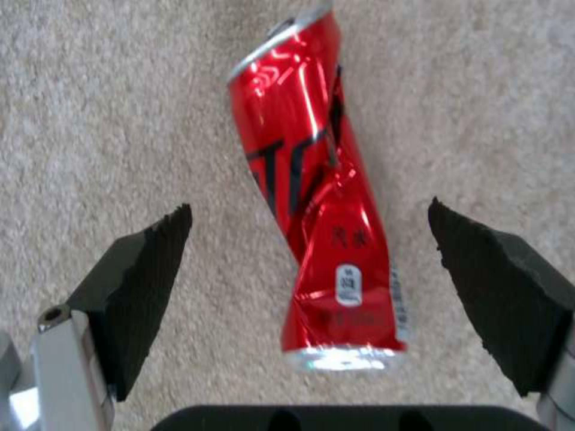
Q: Work out how far point <36, 158> is from the camera's viewpoint. I need it in meters. Digits only.
A: 0.167
Q: Say the depth of point <197, 131>. I need it in meters. Digits only.
A: 0.166
Q: Find the distance between the crushed red can at pixel <320, 233> and point <36, 158>. I need it in meters. Digits only.
A: 0.165
Q: how far point <380, 251> from point <359, 244>
I need it in meters. Digits only.
A: 0.011
